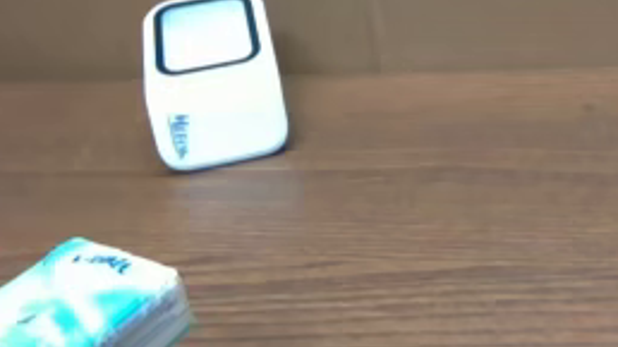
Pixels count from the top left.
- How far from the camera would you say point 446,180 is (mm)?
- It's roughly 485 mm from the lens.
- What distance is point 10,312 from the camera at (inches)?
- 10.0 in or so.
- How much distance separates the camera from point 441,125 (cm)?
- Depth: 55.0 cm.
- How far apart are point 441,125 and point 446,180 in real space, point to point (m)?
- 0.077 m or so.
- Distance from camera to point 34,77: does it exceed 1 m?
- No.
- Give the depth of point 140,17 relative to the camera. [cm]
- The camera is 70.8 cm from point 140,17.
